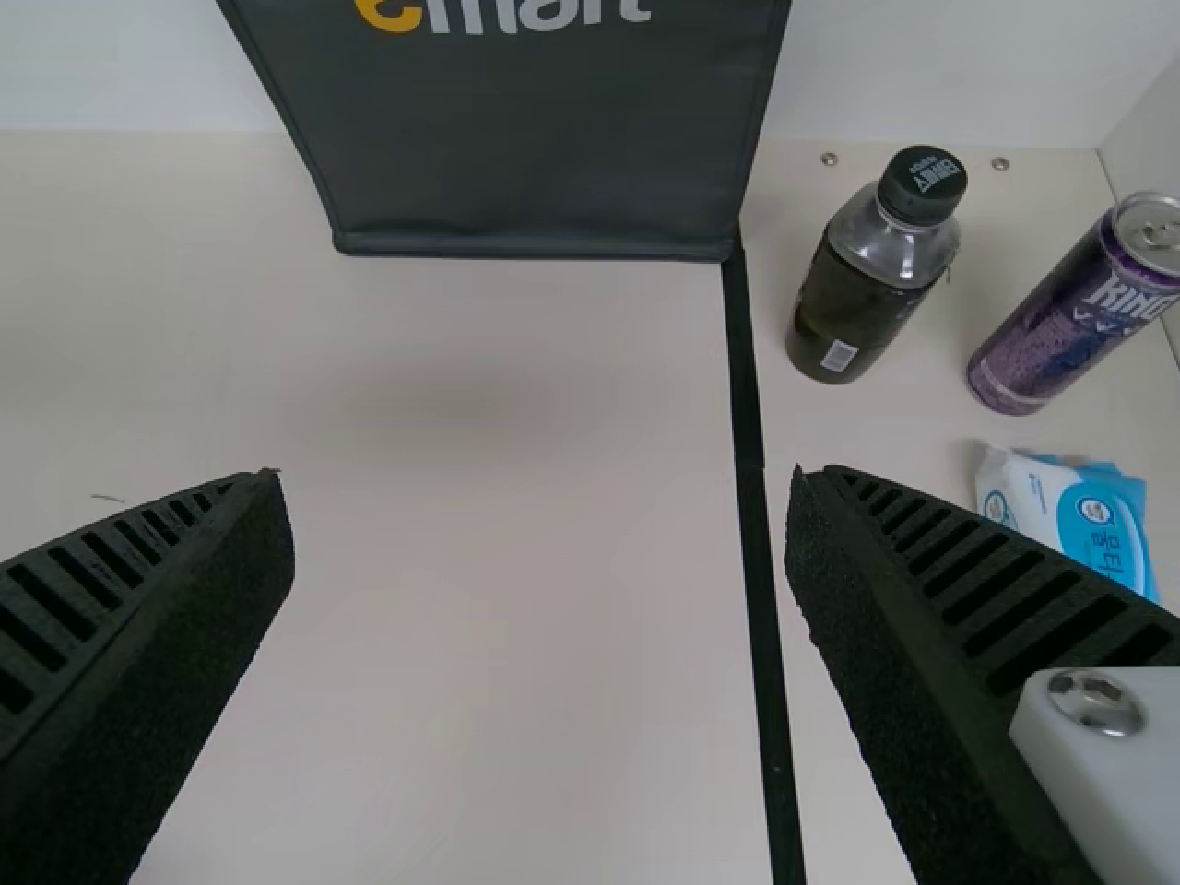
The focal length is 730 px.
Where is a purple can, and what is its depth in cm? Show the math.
Position in the image: (1072, 316)
Edges: (1051, 271), (1122, 342)
Size in the image = √((1122 - 1051)² + (342 - 271)²) = 100 px
Actual size ≈ 5.5 cm
Depth = focal length × actual size / size in the image = 730 × 5.5 / 100 = 40.1 cm
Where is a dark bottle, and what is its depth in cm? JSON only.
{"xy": [871, 279], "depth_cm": 40.1}
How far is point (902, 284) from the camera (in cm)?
39.9
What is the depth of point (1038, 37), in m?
0.516
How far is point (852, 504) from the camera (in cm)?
10.0
